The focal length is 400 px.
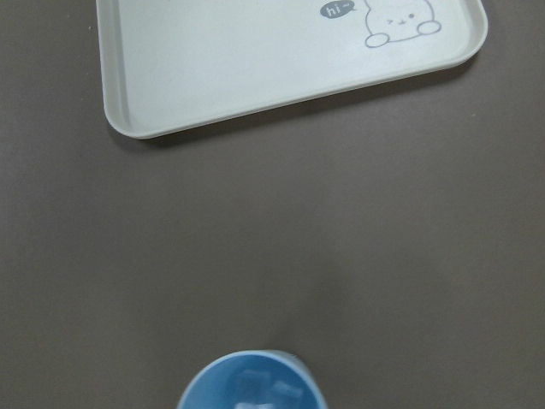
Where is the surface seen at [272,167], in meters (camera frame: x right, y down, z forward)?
(0.000, -0.029, 0.306)

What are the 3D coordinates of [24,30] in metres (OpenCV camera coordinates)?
(-0.233, -0.164, 0.370)

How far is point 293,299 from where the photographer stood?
28.1cm

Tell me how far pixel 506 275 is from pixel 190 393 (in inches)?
8.46

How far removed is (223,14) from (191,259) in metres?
0.21

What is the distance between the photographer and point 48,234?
319mm

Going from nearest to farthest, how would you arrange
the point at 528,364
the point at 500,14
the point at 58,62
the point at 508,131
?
the point at 528,364 → the point at 508,131 → the point at 500,14 → the point at 58,62

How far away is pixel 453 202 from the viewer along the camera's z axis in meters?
0.28

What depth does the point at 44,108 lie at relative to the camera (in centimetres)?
34.7

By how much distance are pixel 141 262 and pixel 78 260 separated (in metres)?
0.05

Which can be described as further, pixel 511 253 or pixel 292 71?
pixel 292 71

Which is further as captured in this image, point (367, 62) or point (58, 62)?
point (58, 62)

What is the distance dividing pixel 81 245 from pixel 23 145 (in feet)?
0.36

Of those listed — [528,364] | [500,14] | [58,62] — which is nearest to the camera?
[528,364]

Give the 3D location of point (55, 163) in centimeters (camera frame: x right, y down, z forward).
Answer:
(-18.3, -3.5, 33.3)

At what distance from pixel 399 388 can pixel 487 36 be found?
0.885 ft

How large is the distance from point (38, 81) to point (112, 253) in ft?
0.58

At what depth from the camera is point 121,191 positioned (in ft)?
1.05

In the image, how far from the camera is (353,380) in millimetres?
264

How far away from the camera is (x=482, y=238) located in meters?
0.27

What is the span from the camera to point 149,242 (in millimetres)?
306

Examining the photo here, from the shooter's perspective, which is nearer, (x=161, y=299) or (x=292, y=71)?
(x=161, y=299)

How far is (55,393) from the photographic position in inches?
11.40
